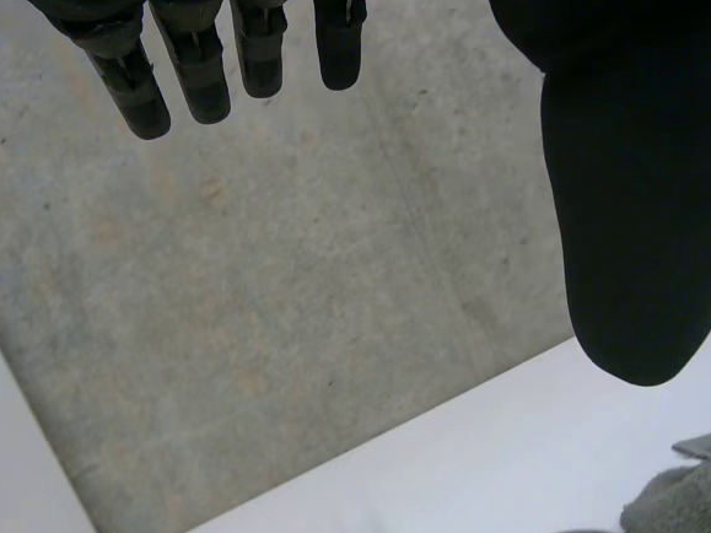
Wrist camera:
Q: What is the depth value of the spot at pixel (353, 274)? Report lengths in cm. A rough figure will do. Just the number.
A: 68
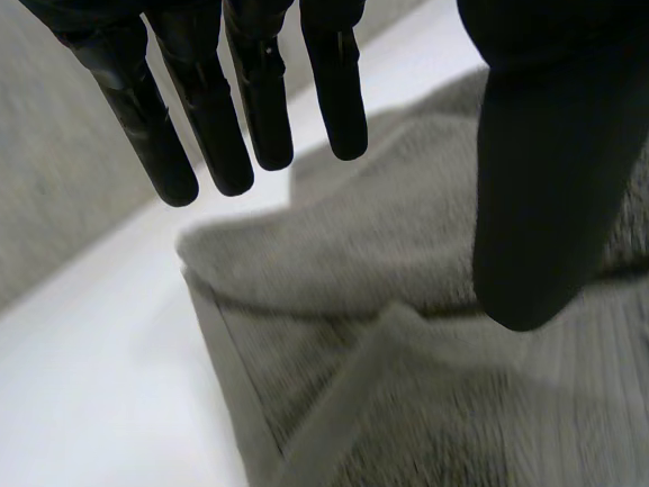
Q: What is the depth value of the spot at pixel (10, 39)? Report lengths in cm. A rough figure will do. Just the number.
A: 54
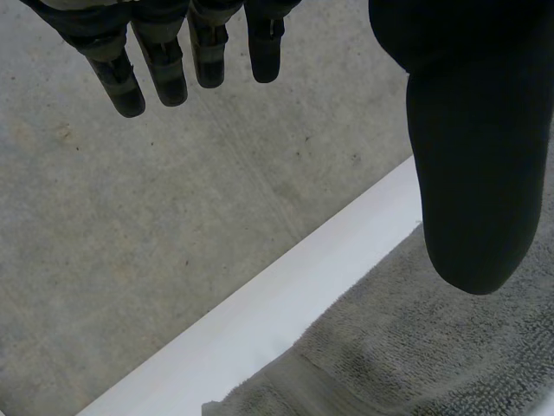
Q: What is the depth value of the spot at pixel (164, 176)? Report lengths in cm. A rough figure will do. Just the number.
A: 63
